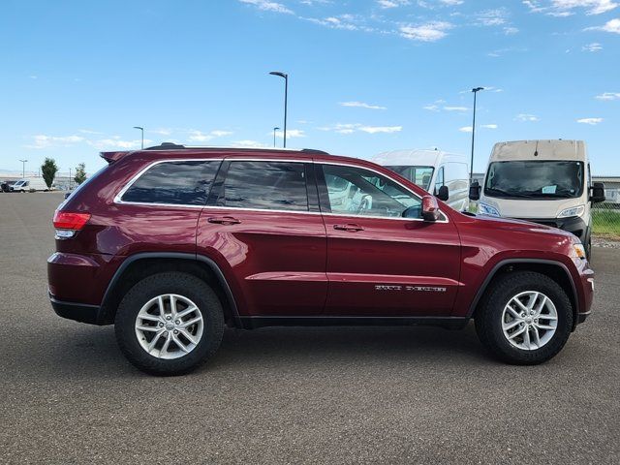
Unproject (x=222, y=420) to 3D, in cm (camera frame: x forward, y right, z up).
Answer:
(351, -55, -118)

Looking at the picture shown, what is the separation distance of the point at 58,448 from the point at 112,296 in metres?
1.34

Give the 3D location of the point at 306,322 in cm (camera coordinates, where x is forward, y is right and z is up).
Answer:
(451, -3, -72)

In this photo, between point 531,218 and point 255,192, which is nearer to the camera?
point 255,192

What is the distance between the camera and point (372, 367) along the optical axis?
4.58 metres

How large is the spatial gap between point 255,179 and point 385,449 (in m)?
2.31

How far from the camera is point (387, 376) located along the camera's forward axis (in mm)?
4371

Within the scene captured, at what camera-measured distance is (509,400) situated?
3926mm

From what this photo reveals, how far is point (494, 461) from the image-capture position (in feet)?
10.00

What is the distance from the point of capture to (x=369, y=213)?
4.56 metres

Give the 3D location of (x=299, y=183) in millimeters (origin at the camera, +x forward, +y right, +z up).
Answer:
(4574, -83, 398)

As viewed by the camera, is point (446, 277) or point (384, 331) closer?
point (446, 277)

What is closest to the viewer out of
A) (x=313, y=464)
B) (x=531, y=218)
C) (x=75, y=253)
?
(x=313, y=464)

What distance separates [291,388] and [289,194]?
1.51 m

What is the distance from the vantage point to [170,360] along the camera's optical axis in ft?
13.9

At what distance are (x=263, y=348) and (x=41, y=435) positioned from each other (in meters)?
2.17

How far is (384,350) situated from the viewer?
5.09 metres

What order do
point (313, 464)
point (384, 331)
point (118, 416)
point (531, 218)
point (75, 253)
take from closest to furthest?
point (313, 464) → point (118, 416) → point (75, 253) → point (384, 331) → point (531, 218)

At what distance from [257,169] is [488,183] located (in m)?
7.70

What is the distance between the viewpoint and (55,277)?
4.25 metres

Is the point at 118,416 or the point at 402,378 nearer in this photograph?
the point at 118,416

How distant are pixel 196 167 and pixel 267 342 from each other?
1836 millimetres

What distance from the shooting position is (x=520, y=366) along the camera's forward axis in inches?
186
